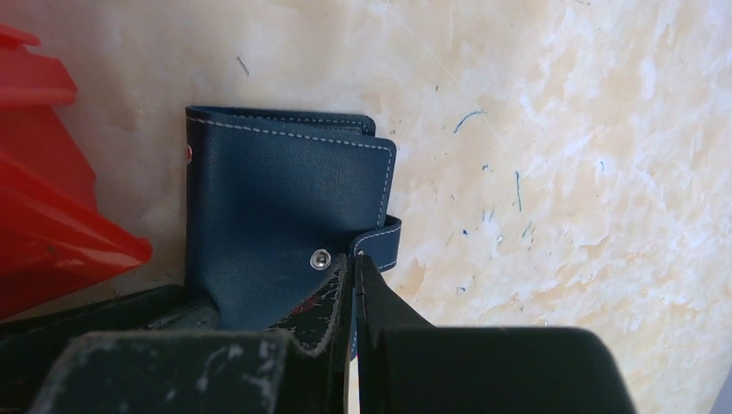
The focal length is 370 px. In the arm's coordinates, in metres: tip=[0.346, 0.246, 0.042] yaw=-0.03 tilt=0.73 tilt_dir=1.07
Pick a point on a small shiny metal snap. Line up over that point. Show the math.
Small shiny metal snap: at (321, 256)
Spot straight below the gripper: (345, 250)
Gap right in the image ≈ -0.011 m
Gap up in the image ≈ -0.001 m
Image right, in the arm's axes = (cos(yaw), sin(yaw)) = (cos(-0.03), sin(-0.03)) = (1.000, -0.030)
Image up, in the arm's axes = (-sin(yaw), cos(yaw)) = (0.030, 1.000)
Move = gap right * image right + gap up * image up = -0.011 * (1.000, -0.030) + (-0.001) * (0.030, 1.000) = (-0.011, -0.001) m
Goal = tip + move = (0.346, 0.246) + (-0.011, -0.001) = (0.335, 0.245) m
Distance to move = sqrt((-0.011)^2 + (-0.001)^2) = 0.011 m
Lined up before moving (within 0.02 m)? 0.011 < 0.02, so yes
